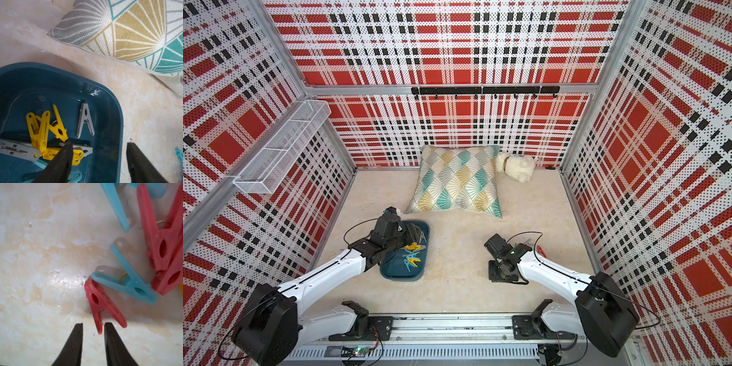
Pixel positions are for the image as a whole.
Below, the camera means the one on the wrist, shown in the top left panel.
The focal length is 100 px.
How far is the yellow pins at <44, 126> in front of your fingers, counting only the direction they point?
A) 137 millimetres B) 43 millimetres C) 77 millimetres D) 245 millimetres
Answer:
B
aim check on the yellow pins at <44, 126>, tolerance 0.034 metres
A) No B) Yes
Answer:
A
